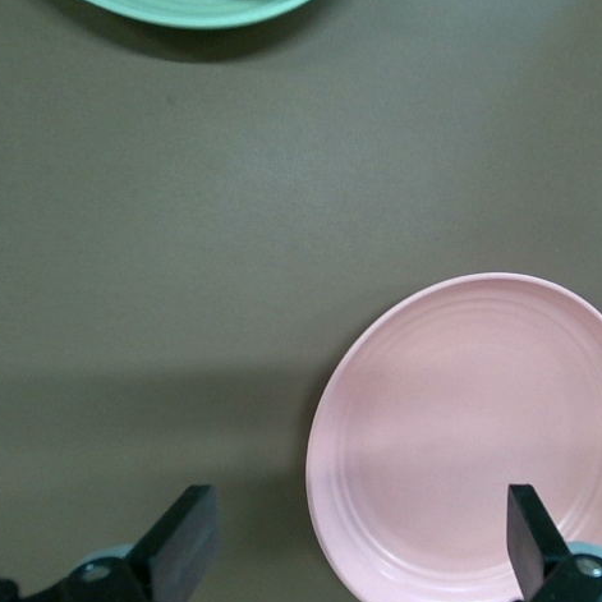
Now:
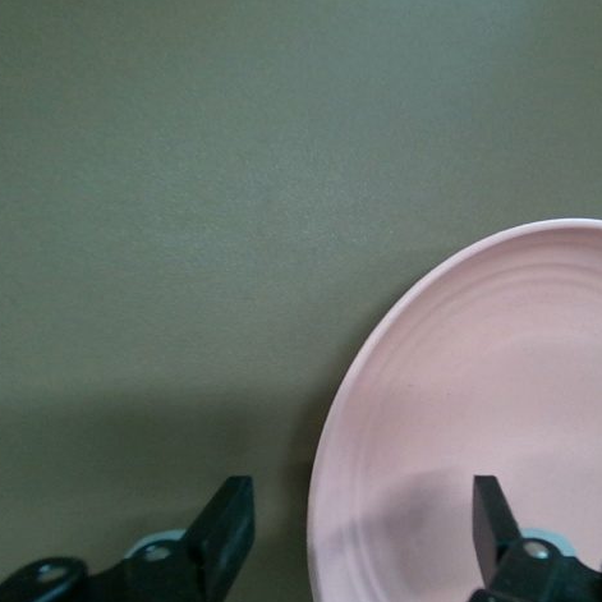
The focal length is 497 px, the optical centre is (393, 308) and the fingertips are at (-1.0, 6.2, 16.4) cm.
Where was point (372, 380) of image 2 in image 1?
[355, 370]
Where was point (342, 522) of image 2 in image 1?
[330, 469]
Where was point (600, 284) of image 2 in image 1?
[526, 315]
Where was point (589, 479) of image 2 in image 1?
[507, 450]
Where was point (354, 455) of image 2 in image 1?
[341, 418]
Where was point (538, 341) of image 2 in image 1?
[477, 351]
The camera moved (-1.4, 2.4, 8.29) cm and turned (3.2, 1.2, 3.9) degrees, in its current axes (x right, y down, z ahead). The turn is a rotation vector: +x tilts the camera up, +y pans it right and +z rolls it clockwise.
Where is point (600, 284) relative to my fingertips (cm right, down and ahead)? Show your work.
Same point in image 1: (526, 315)
Lens distortion: small
With the camera's turn undone = (526, 315) rotated by (-3.2, -1.2, -3.9) degrees = (516, 334)
Disparity in x = 516 - 600 = -84 px
Pixels from centre = 516 - 393 = 123 px
Depth = (focal length · move right - pixels from centre · move ahead) / disparity = (497 · (-1.4) - 123 · 8.29) / (-84) = (-695.8 - 1019.67) / (-84) = -1715.47 / (-84) = 20.4 cm
Right of the camera = (x - centre x) · depth / focal length = (600 - 393) · 20.4 / 497 = 8.5 cm
Down from the camera = (y - centre y) · depth / focal length = (284 - 308) · 20.4 / 497 = -1.0 cm
Offset = (right, down, depth) - fingertips = (8.5, -1.0, 20.4) - (-1.0, 6.2, 16.4) = (9.5, -7.2, 4.0) cm
Between the fingers? no
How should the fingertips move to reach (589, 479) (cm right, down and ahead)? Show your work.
Same point in image 1: (507, 450)
Lens distortion: small
With the camera's turn undone = (507, 450) rotated by (-3.2, -1.2, -3.9) degrees = (508, 472)
Disparity in x = 508 - 589 = -81 px
Pixels from centre = 508 - 393 = 115 px
Depth = (focal length · move right - pixels from centre · move ahead) / disparity = (497 · (-1.4) - 115 · 8.29) / (-81) = (-695.8 - 953.35) / (-81) = -1649.15 / (-81) = 20.4 cm
Right of the camera = (x - centre x) · depth / focal length = (589 - 393) · 20.4 / 497 = 8.0 cm
Down from the camera = (y - centre y) · depth / focal length = (479 - 308) · 20.4 / 497 = 7.0 cm
Offset = (right, down, depth) - fingertips = (8.0, 7.0, 20.4) - (-1.0, 6.2, 16.4) = (9.0, 0.8, 4.0) cm
Between the fingers? no
